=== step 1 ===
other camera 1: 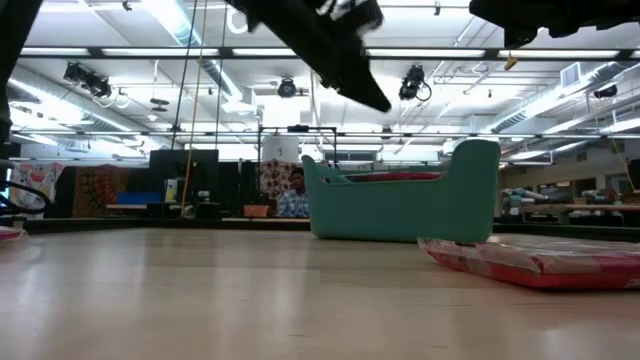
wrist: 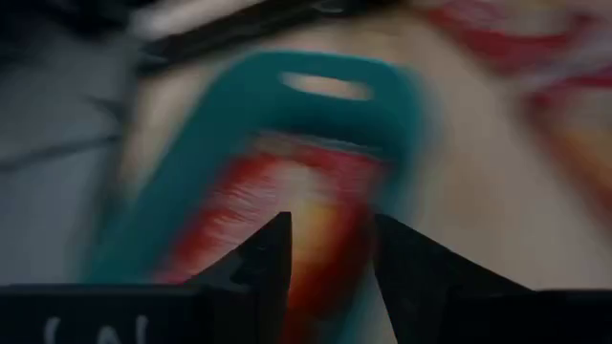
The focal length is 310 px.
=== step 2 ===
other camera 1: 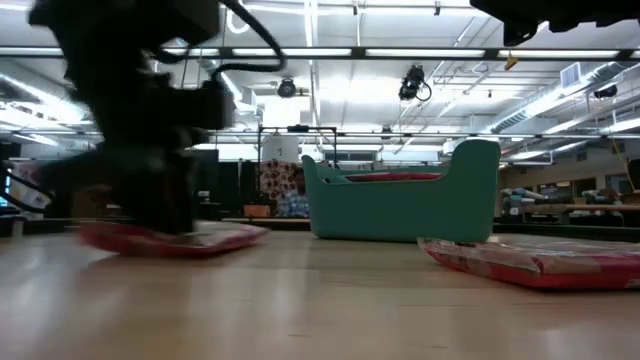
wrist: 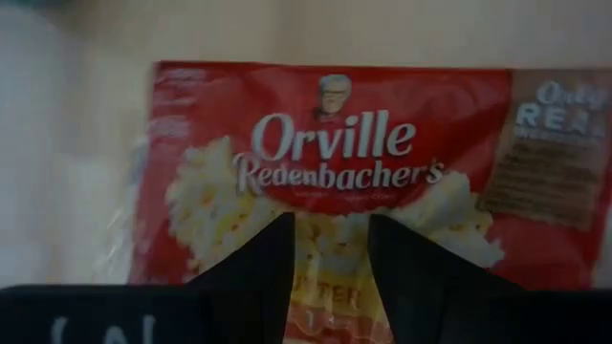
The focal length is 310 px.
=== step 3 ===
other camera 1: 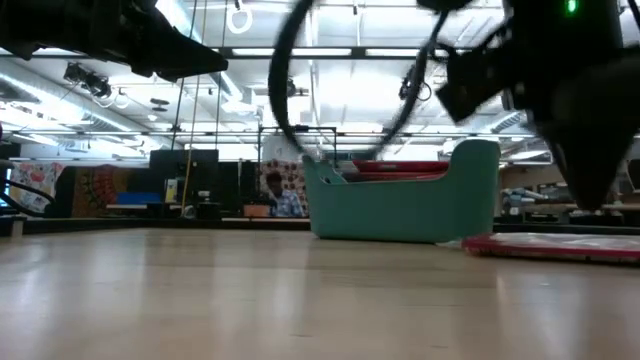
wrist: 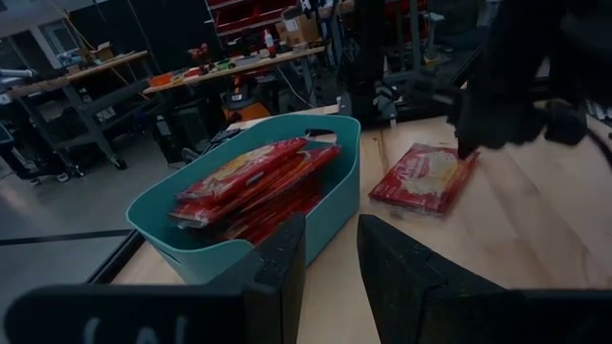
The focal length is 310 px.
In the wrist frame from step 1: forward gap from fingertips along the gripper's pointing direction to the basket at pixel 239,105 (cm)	17.3
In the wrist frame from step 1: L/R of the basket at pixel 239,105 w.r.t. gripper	left
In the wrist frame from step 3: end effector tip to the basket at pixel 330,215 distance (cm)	25.6
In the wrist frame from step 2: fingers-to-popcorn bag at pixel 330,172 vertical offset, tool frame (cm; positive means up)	+2.0
